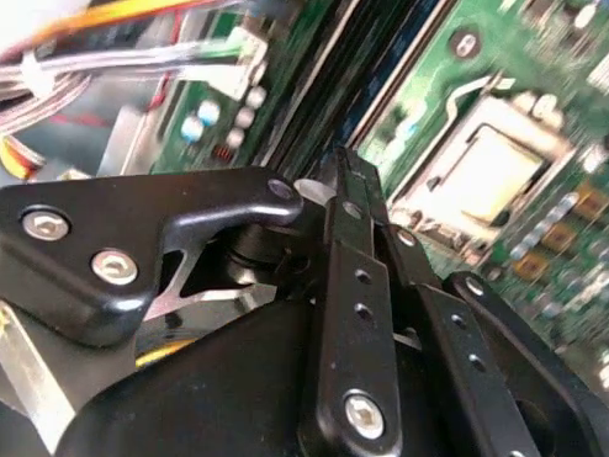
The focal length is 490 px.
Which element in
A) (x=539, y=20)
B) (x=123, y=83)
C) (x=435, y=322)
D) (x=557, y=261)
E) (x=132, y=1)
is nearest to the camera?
(x=435, y=322)

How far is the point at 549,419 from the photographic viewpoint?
0.096m

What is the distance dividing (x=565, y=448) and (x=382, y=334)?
4.3 cm

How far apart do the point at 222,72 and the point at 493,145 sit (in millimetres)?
106

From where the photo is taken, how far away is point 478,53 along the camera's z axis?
17.1cm

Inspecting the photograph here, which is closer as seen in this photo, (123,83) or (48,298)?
(48,298)

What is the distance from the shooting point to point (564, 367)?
0.106 metres

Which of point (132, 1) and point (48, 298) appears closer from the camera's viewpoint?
point (48, 298)

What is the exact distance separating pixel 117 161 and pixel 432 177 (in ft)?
0.431

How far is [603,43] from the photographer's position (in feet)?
0.548

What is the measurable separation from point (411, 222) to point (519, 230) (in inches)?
1.83

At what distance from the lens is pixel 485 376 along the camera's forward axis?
0.273ft

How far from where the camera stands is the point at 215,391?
6.8 cm

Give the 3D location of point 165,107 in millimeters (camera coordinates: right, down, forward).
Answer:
(-56, -49, 196)

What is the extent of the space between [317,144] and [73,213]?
118 millimetres

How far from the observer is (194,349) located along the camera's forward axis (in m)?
0.073

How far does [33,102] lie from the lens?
0.444ft

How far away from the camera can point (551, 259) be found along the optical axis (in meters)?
0.217

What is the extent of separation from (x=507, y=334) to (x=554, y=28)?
11.7 centimetres

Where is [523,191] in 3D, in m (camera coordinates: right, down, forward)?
(0.089, -0.015, 0.195)

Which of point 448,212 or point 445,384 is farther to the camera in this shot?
point 448,212

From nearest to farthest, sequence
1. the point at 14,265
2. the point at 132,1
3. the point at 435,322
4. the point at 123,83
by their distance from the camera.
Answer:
the point at 14,265 < the point at 435,322 < the point at 132,1 < the point at 123,83

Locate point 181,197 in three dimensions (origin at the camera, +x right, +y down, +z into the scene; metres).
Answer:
(-0.025, -0.006, 0.099)
